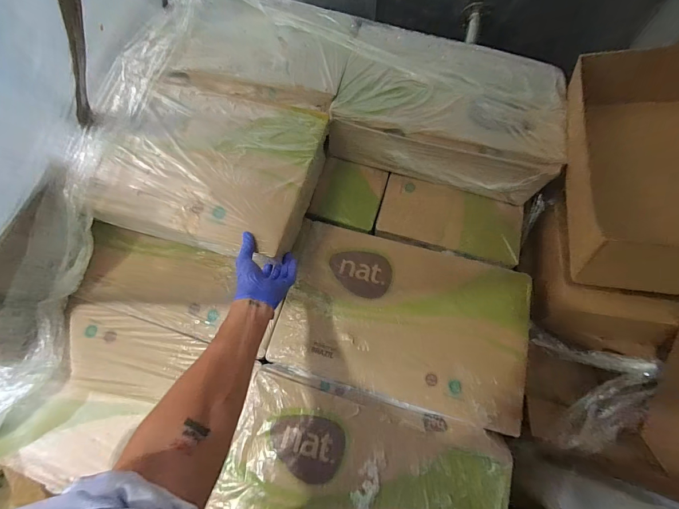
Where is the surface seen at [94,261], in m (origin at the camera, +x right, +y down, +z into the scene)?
(-0.487, 0.013, 0.643)

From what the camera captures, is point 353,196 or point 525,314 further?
point 353,196

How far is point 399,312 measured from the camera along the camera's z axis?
673 millimetres

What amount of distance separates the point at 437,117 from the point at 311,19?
38.4 centimetres

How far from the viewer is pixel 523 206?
73.4 centimetres

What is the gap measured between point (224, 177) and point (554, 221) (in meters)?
0.707

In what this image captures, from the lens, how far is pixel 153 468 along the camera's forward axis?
0.264 m

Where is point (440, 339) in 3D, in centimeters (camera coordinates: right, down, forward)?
(20.6, 17.3, 65.9)

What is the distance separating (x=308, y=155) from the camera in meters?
0.617

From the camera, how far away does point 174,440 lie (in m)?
0.286

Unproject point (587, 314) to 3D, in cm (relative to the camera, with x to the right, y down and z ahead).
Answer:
(54.2, 13.1, 70.7)

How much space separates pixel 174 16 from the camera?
74.1 cm

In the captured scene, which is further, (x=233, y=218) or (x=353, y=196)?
(x=353, y=196)

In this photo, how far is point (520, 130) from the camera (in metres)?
0.643

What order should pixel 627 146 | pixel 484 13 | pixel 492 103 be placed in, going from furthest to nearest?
pixel 484 13 > pixel 627 146 > pixel 492 103

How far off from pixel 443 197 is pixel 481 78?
27.0 cm

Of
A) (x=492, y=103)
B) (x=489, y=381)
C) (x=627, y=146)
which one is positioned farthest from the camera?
(x=627, y=146)

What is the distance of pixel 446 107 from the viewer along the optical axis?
0.684 meters

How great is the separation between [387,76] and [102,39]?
0.606m

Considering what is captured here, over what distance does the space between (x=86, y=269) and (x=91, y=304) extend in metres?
0.072

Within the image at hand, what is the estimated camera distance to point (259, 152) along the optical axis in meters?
0.624

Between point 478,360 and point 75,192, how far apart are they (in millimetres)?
834

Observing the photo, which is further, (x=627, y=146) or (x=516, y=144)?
(x=627, y=146)
